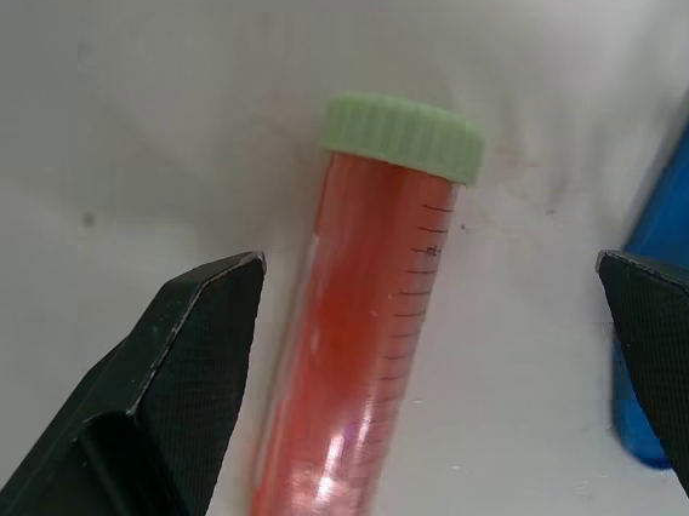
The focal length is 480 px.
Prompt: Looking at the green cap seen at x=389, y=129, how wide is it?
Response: Roughly 1.2 cm.

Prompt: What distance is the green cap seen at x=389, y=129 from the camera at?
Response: Looks like 8.9 cm.

